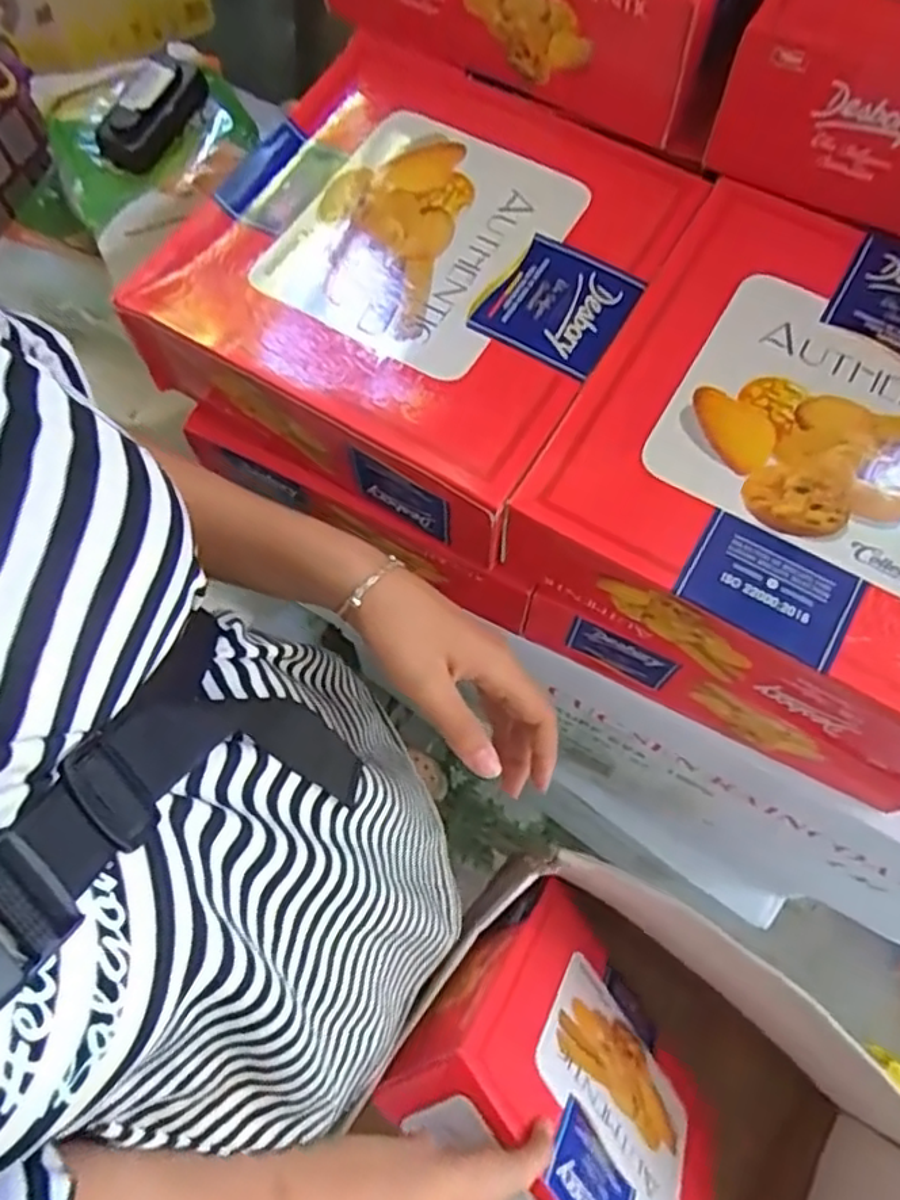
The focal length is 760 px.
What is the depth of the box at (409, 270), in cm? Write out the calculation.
Endpoints: (236, 168), (593, 372)
True size: about 26.9 cm
Apparent size = sqrt((593 - 236)^2 + (372 - 168)^2) = 411 px
Depth = focal length * true size / apparent size = 760 * 26.9 / 411 = 49.7 cm
